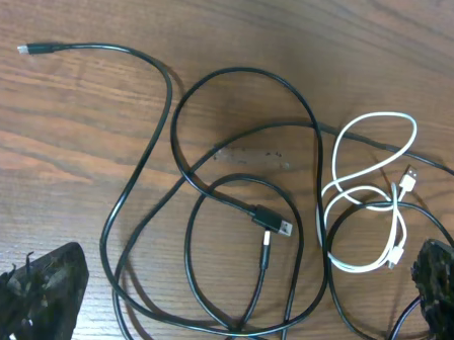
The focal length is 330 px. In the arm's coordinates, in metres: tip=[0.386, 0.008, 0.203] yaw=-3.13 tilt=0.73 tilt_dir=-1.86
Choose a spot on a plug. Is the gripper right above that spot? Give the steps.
Plug: pixel (267, 218)
Spot straight below the gripper: (184, 254)
Gap right in the picture ~ 0.074 m
Gap up in the picture ~ 0.033 m
Picture right, in the arm's axes = (cos(yaw), sin(yaw)) = (cos(-3.13), sin(-3.13)) = (-1.000, -0.012)
Picture up, in the arm's axes = (-sin(yaw), cos(yaw)) = (0.012, -1.000)
Move = gap right * picture right + gap up * picture up = 0.074 * (-1.000, -0.012) + 0.033 * (0.012, -1.000) = (-0.074, -0.034) m
Goal = tip + move = (0.386, 0.008) + (-0.074, -0.034) = (0.312, -0.026) m
Length of the move = sqrt((-0.074)**2 + (-0.034)**2) = 0.081 m
Lined up (within 0.02 m)? 0.081 >= 0.02, so no
